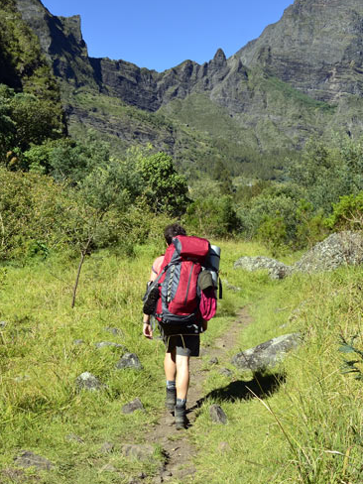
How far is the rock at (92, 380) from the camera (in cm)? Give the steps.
Opposite edges: (75, 380), (104, 384)
Actual size ≈ 37.8 cm
Apparent size = √((104 - 75)² + (384 - 380)²) = 29 px
Focal length ≈ 420 px
Distance from the camera = focal length × actual size / apparent size = 420 × 37.8 / 29 = 547.4 cm
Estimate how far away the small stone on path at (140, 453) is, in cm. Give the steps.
Opposite edges: (122, 452), (155, 451)
Actual size ≈ 32.4 cm
Apparent size = √((155 - 122)² + (452 - 451)²) = 33 px
Distance from the camera = focal length × actual size / apparent size = 420 × 32.4 / 33 = 412.4 cm
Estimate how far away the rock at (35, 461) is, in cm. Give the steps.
Opposite edges: (14, 459), (50, 462)
Actual size ≈ 32.9 cm
Apparent size = √((50 - 14)² + (462 - 459)²) = 36 px
Distance from the camera = focal length × actual size / apparent size = 420 × 32.9 / 36 = 383.8 cm
